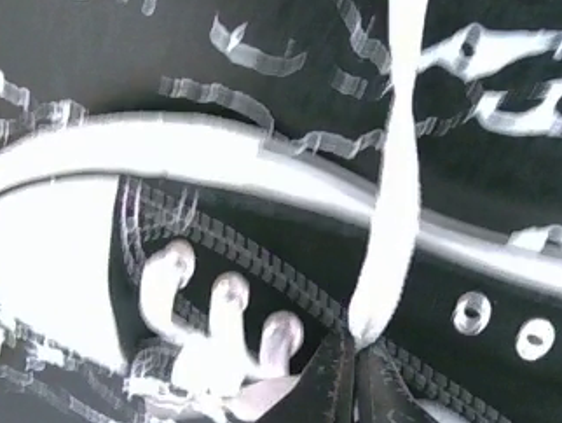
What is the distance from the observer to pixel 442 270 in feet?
0.548

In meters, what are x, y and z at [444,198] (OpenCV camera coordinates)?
(0.047, -0.004, 0.193)

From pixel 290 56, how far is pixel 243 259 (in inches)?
2.35

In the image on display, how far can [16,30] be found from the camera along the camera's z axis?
222 millimetres

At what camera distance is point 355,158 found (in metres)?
0.198

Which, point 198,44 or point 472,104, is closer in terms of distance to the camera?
point 472,104

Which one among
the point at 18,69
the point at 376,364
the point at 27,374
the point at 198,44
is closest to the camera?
the point at 376,364

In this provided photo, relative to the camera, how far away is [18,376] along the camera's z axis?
0.296 metres

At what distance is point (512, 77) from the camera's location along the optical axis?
0.173 metres

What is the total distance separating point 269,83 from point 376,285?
0.069 metres

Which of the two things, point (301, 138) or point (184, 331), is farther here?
point (301, 138)

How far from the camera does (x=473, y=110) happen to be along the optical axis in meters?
0.180

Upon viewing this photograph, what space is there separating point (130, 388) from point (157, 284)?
117mm

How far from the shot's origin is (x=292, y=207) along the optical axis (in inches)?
7.00

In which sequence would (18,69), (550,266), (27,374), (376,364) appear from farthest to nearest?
1. (27,374)
2. (18,69)
3. (550,266)
4. (376,364)

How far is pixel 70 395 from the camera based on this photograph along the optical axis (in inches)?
11.42

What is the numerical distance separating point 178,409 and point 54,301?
0.293 ft

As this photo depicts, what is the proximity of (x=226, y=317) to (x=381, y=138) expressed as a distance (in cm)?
6.7

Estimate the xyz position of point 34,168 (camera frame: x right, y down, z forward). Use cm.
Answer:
(-6.6, -1.1, 19.6)

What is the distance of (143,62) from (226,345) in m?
0.091

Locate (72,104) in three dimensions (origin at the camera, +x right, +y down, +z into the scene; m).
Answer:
(-0.064, -0.033, 0.226)

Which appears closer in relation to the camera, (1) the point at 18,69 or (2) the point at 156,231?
(2) the point at 156,231

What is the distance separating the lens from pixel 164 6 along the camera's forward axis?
0.656 ft
